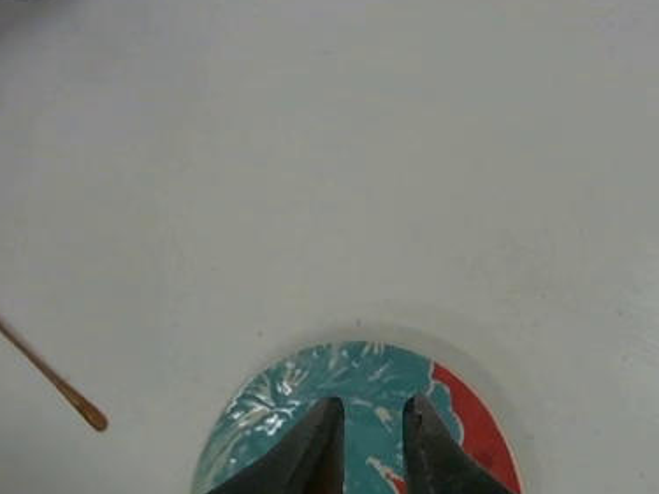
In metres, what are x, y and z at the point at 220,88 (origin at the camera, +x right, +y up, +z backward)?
(-0.083, 0.121, -0.562)

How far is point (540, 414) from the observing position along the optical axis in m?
0.391

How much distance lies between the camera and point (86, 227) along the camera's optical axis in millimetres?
576

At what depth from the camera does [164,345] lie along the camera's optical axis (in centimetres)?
51.2

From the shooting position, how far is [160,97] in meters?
0.586

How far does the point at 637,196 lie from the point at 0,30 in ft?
1.931

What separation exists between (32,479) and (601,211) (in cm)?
44.6

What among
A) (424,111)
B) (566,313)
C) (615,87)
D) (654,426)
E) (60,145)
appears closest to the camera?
(654,426)

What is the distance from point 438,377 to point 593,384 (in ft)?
0.295

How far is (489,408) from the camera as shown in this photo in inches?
15.91

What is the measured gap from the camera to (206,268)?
0.517 meters

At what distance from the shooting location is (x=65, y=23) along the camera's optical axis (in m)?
0.659

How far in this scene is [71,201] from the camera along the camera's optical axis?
59.1 cm

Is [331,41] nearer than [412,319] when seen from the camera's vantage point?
No

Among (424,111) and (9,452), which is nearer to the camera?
(424,111)

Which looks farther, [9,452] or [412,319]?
[9,452]

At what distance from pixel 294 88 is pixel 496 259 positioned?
0.206 metres

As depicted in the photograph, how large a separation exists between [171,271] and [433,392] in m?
0.228

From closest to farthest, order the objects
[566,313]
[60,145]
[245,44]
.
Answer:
[566,313], [245,44], [60,145]

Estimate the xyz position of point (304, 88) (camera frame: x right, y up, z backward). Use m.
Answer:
(-0.017, 0.115, -0.528)

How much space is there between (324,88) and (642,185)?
0.235m

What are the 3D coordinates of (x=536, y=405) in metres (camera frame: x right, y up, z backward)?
(0.122, -0.093, -0.394)

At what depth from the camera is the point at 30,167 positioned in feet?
2.040
